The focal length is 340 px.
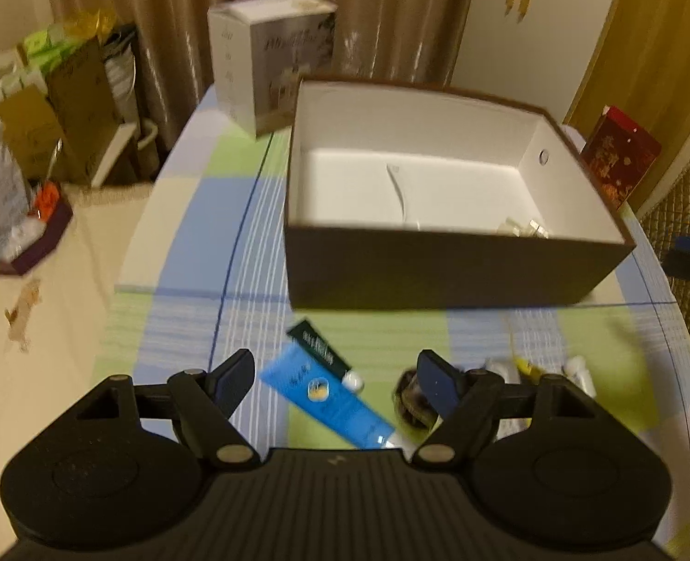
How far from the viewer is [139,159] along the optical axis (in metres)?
1.16

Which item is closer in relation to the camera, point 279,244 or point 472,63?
point 279,244

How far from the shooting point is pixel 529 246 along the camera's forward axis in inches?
9.65

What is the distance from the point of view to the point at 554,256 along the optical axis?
25.8cm

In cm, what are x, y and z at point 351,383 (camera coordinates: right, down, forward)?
(0.6, 8.3, 27.2)

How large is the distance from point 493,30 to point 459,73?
1.107ft

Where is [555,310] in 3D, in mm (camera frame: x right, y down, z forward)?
(244, 36, 344)

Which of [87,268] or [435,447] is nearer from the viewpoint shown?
[435,447]

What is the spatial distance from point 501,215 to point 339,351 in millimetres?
283

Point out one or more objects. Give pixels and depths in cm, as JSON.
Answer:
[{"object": "checked tabletop", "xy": [195, 263], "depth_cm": 33.4}, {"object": "open box", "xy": [458, 273], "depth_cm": 27.5}, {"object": "white carton", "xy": [268, 61], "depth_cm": 36.1}]

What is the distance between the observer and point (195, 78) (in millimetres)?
1206

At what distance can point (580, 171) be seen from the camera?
1.087ft

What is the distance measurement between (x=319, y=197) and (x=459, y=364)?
0.803 feet

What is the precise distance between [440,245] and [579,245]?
0.446ft

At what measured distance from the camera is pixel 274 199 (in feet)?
1.29

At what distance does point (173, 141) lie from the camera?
1.47 meters

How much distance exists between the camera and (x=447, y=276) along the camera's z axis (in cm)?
27.8

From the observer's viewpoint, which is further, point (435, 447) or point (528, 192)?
point (528, 192)
